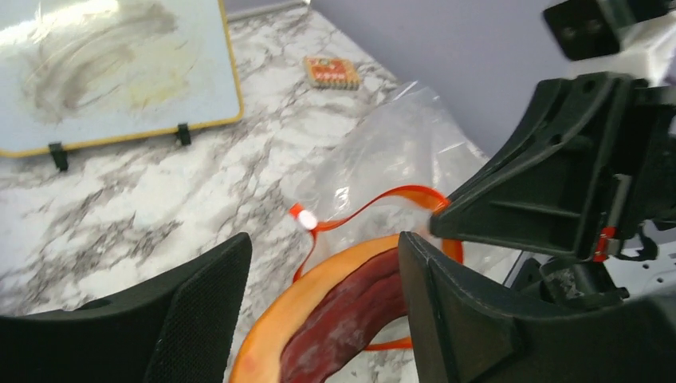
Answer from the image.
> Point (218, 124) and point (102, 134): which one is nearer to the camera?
Point (102, 134)
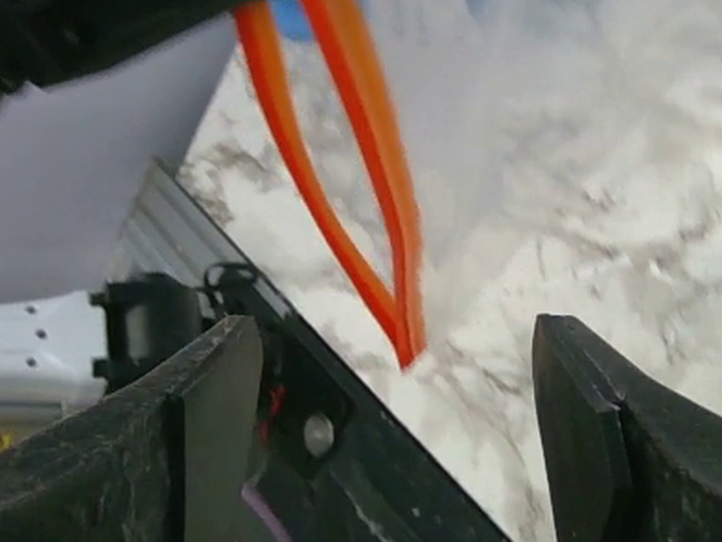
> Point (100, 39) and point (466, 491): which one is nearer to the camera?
Point (100, 39)
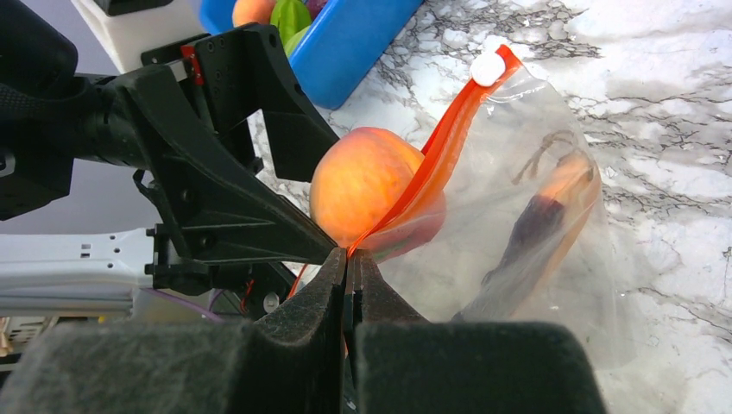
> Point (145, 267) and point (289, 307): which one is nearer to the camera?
Point (289, 307)
